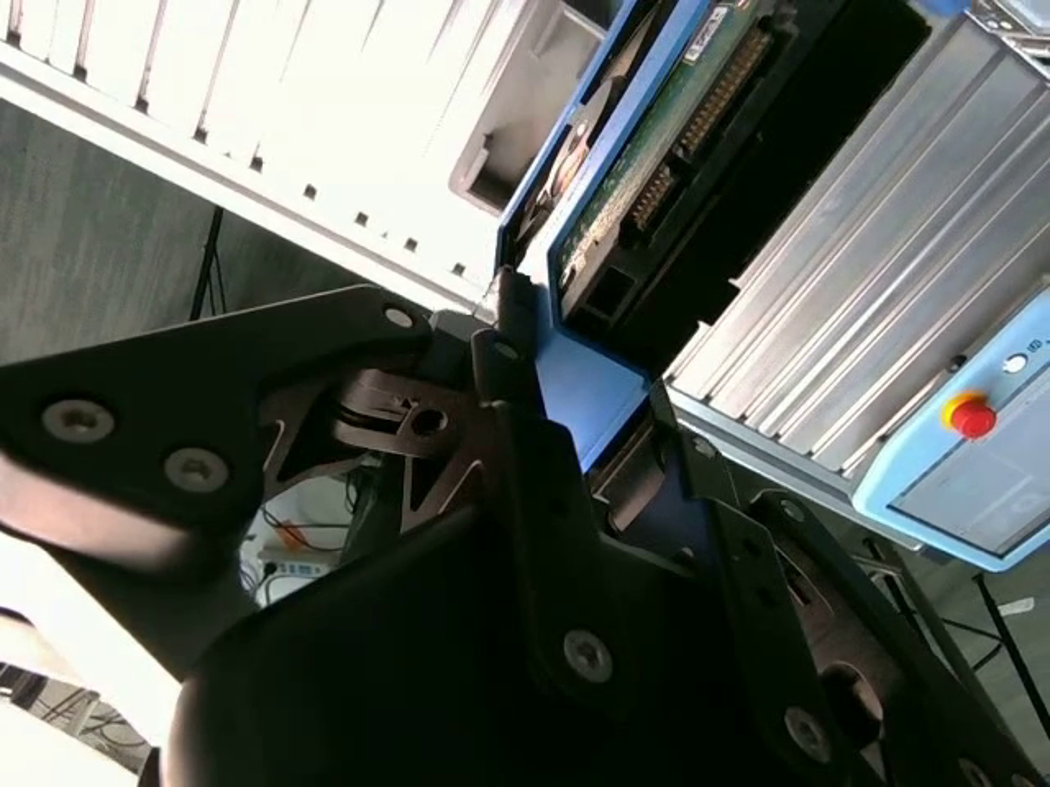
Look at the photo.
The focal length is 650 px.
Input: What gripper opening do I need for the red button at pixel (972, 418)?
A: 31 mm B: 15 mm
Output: A
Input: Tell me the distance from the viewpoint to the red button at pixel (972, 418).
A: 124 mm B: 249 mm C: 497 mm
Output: C
